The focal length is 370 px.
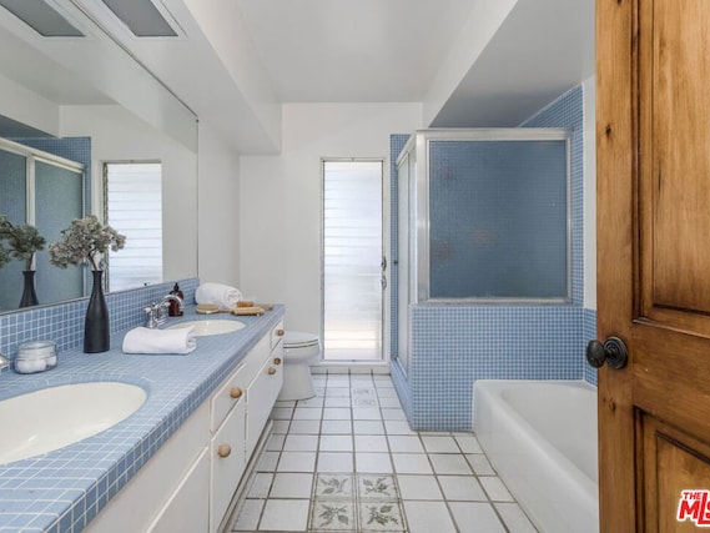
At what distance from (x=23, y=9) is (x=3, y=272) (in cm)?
83

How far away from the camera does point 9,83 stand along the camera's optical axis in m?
1.08

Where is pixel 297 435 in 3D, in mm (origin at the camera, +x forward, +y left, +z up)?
(2309, 364, -1054)

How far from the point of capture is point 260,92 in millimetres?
2637

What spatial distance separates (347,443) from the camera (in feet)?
7.29

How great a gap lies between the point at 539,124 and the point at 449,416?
7.11ft

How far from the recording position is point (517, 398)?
7.38ft

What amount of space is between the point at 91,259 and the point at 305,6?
1790mm

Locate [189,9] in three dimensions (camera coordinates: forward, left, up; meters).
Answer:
(1.41, 0.64, 0.99)

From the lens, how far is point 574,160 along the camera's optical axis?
239cm

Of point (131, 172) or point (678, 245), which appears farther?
point (131, 172)

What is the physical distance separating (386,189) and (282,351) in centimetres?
181

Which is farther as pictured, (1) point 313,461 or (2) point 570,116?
(2) point 570,116

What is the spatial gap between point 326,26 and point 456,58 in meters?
0.84

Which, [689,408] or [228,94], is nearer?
[689,408]

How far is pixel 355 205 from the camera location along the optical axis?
3537 mm

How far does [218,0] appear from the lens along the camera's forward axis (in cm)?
175

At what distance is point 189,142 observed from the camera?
2.34 m

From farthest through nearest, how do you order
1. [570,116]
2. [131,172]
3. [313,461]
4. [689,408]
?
[570,116], [313,461], [131,172], [689,408]

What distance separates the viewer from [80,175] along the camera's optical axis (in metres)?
1.39

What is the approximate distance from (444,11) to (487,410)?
2.29 metres

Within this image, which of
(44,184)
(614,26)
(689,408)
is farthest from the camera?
(44,184)

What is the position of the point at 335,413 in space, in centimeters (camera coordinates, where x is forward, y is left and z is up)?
(264, 15, -105)
